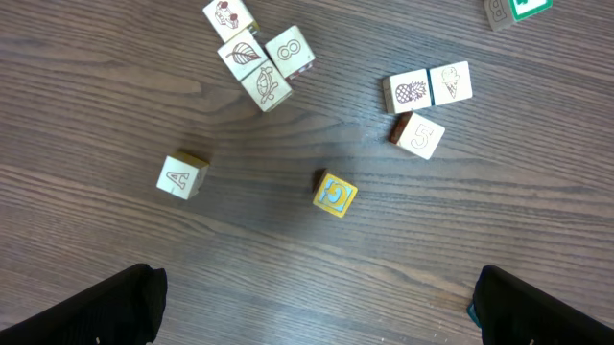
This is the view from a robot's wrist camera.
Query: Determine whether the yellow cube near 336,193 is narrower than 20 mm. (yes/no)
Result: no
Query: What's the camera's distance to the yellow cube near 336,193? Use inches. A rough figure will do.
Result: 10 in
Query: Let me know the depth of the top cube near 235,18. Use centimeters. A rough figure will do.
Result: 24 cm
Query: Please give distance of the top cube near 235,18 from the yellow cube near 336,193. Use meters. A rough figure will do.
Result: 0.16 m
